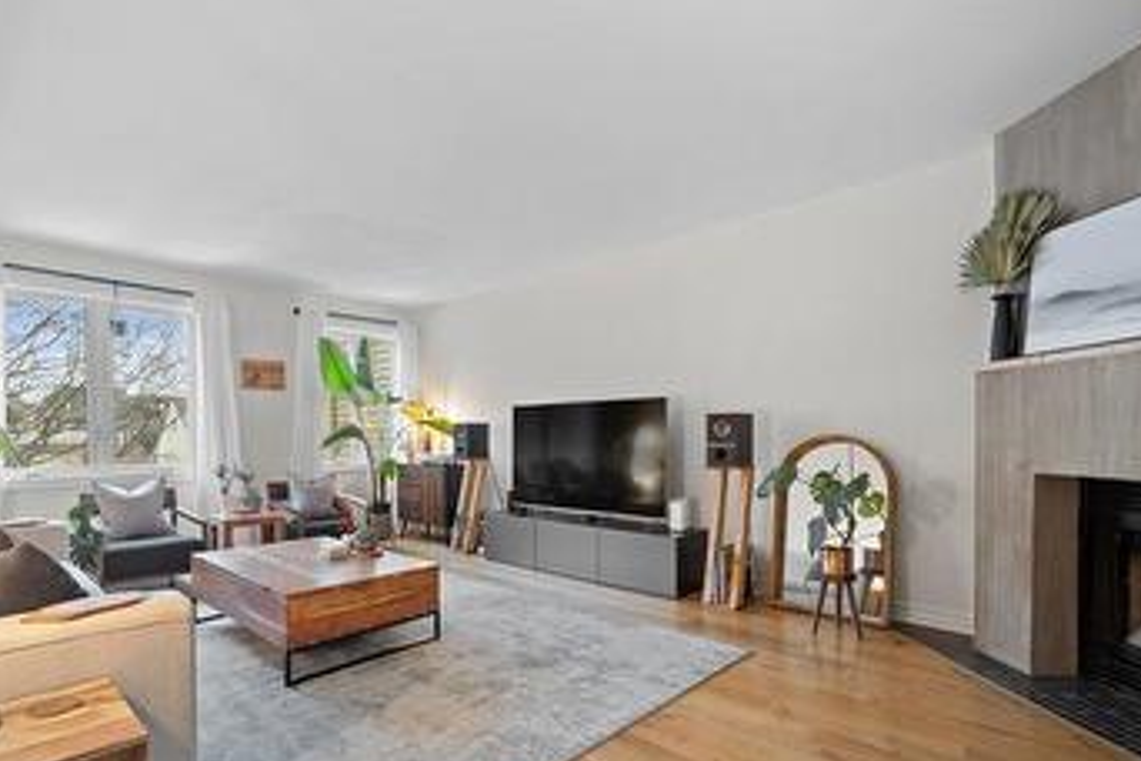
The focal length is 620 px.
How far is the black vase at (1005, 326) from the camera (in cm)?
288.1
